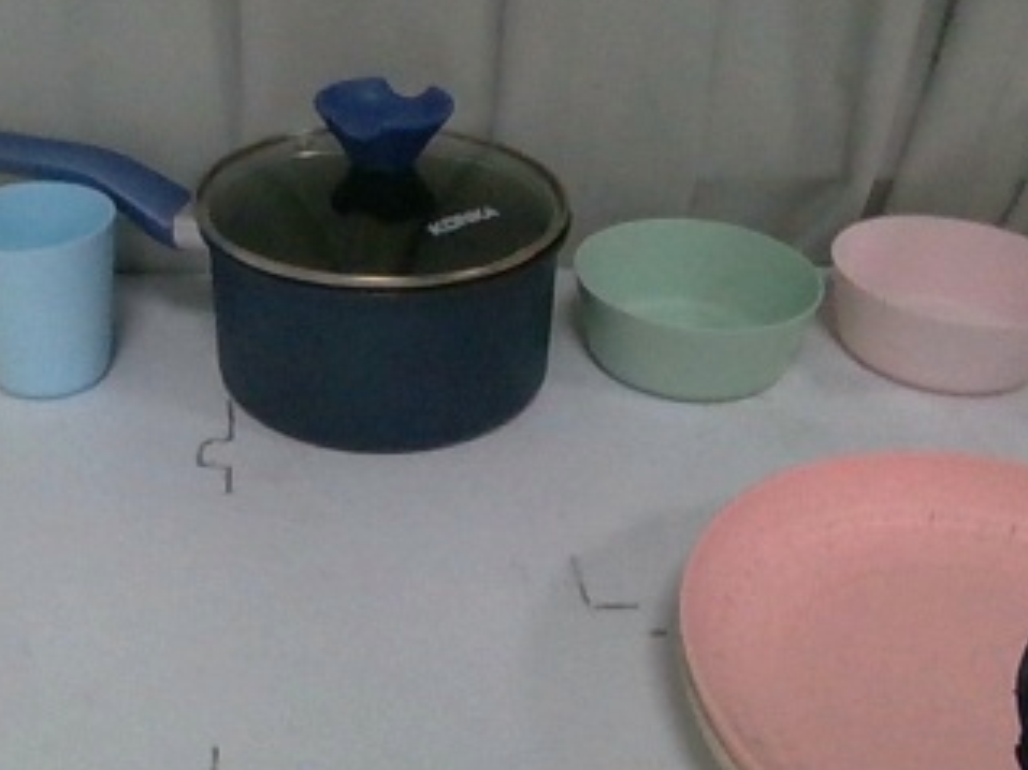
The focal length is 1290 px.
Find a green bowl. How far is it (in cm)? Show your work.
Position in the image: (662, 288)
Edge pixels: (581, 310), (813, 310)
Span in the image = 813 − 581 = 232 px
True span ≈ 11.3 cm
Distance = focal length × true span ÷ span in the image = 1290 × 11.3 ÷ 232 = 62.8 cm
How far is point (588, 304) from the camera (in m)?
0.614
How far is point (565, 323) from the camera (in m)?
0.665
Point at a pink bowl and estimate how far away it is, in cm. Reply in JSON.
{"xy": [965, 288], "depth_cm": 67.0}
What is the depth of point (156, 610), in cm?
48.1
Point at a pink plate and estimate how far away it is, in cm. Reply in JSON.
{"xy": [862, 597], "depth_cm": 46.8}
